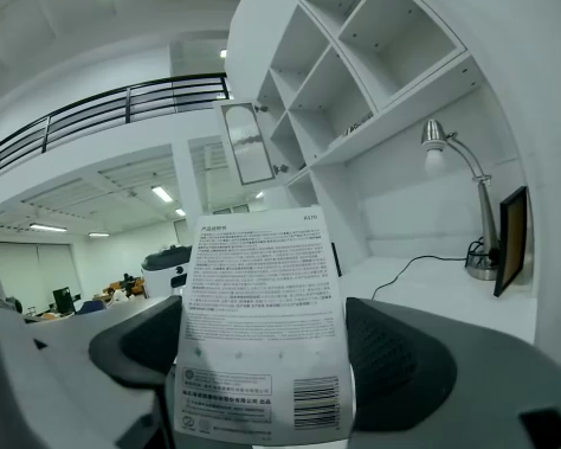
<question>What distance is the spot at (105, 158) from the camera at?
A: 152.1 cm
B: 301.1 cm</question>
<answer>A: 152.1 cm</answer>
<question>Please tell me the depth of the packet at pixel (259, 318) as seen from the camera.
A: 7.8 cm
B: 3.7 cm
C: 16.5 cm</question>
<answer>A: 7.8 cm</answer>
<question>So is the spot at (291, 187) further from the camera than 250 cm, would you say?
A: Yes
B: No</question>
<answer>B: No</answer>
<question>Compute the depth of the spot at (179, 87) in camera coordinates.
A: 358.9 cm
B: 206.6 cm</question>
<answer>B: 206.6 cm</answer>
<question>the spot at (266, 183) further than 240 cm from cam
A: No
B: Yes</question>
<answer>A: No</answer>
